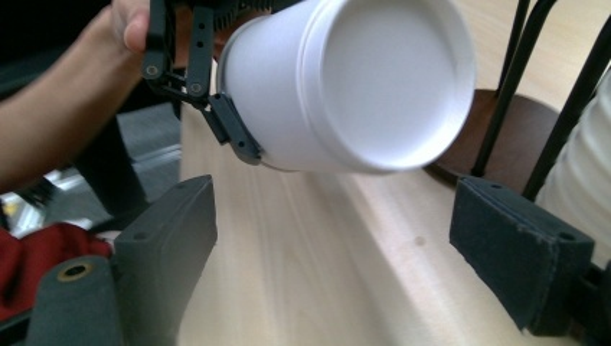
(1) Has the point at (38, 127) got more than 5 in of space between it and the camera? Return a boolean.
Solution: True
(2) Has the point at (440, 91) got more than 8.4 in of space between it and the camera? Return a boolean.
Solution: False
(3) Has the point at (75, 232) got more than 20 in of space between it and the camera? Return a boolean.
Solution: False
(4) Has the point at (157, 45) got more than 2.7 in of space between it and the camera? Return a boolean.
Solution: True
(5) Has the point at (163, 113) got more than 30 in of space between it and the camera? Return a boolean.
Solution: True
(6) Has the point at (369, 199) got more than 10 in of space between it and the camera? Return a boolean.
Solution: False
